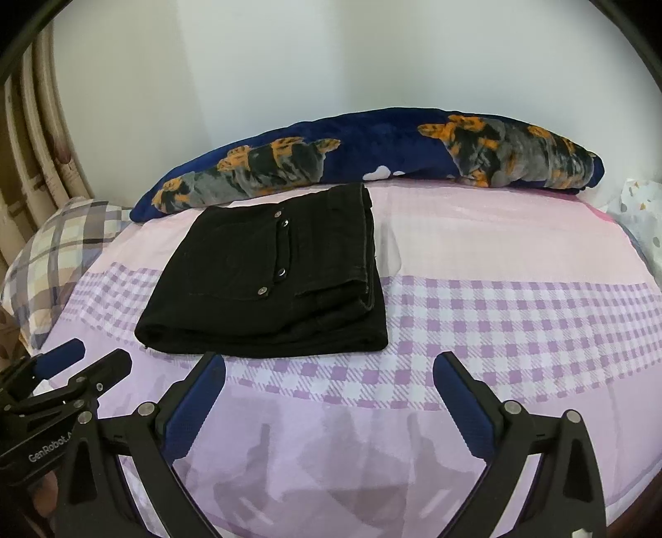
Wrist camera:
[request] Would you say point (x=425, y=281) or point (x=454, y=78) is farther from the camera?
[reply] Point (x=454, y=78)
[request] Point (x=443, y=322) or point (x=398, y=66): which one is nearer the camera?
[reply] Point (x=443, y=322)
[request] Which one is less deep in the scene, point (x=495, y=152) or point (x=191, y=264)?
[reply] Point (x=191, y=264)
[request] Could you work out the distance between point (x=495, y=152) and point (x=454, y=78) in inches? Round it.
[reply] 8 inches
